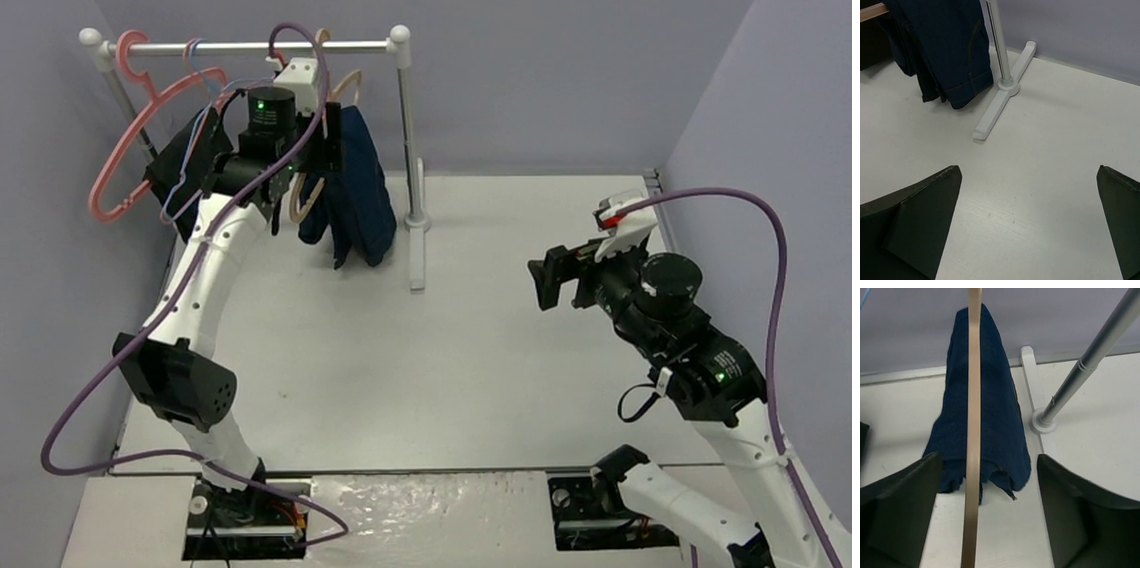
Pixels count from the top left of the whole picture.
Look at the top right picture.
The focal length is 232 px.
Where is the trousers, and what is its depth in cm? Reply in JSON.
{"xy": [947, 45], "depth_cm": 48.6}
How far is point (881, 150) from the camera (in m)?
0.56
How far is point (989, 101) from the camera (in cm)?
63.7
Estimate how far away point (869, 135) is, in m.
0.58
